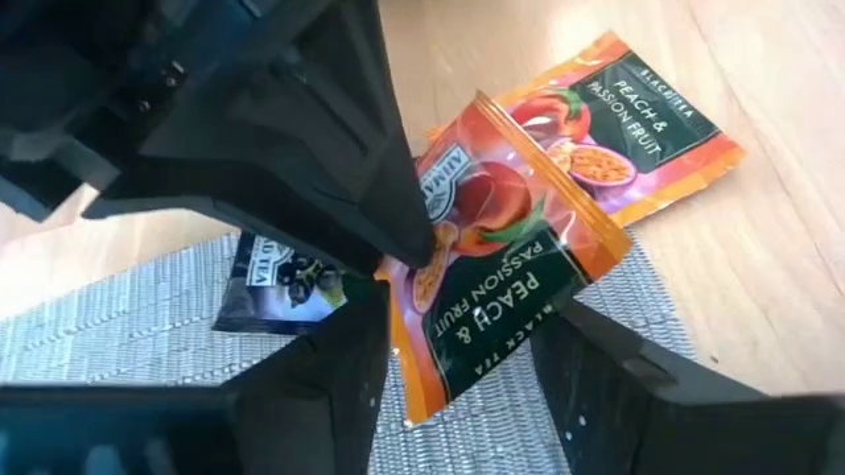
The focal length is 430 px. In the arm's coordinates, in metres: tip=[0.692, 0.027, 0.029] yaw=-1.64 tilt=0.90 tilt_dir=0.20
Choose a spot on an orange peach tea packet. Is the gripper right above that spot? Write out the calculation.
Orange peach tea packet: pixel (507, 269)
Where the gripper would land: (462, 311)
Offset right in the picture ~ 0.014 m
Offset up in the picture ~ 0.006 m
Picture right, in the arm's axes = (cos(yaw), sin(yaw)) = (cos(-1.64), sin(-1.64)) = (-0.069, -0.998)
Picture up, in the arm's axes = (-sin(yaw), cos(yaw)) = (0.998, -0.069)
Move = offset right * picture right + offset up * picture up = 0.014 * (-0.069, -0.998) + 0.006 * (0.998, -0.069) = (0.005, -0.014) m
Goal = tip + move = (0.692, 0.027) + (0.005, -0.014) = (0.697, 0.013) m
Distance to move = sqrt(0.005**2 + (-0.014)**2) = 0.015 m
Lined up (within 0.02 m)? 0.015 < 0.02, so yes
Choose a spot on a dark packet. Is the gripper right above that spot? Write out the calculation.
Dark packet: pixel (284, 285)
Where the gripper would land: (462, 311)
Offset right in the picture ~ -0.068 m
Offset up in the picture ~ 0.022 m
Picture right, in the arm's axes = (cos(yaw), sin(yaw)) = (cos(-1.64), sin(-1.64)) = (-0.069, -0.998)
Picture up, in the arm's axes = (-sin(yaw), cos(yaw)) = (0.998, -0.069)
Move = offset right * picture right + offset up * picture up = -0.068 * (-0.069, -0.998) + 0.022 * (0.998, -0.069) = (0.027, 0.066) m
Goal = tip + move = (0.692, 0.027) + (0.027, 0.066) = (0.719, 0.093) m
Distance to move = sqrt(0.027**2 + 0.066**2) = 0.071 m
Lined up (within 0.02 m)? 0.071 >= 0.02, so no
